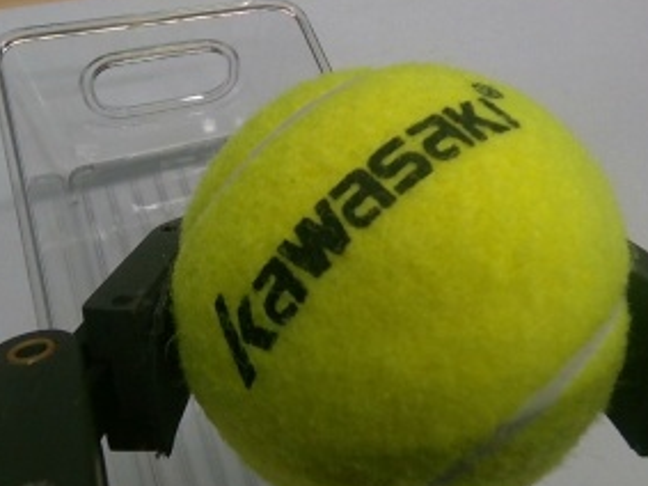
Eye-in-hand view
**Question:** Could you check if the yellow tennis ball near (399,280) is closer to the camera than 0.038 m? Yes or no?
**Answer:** No.

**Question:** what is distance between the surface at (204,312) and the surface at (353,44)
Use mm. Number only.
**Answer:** 248

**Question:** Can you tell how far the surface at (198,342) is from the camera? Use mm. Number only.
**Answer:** 66

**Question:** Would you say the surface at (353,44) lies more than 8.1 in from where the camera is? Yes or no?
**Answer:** Yes.

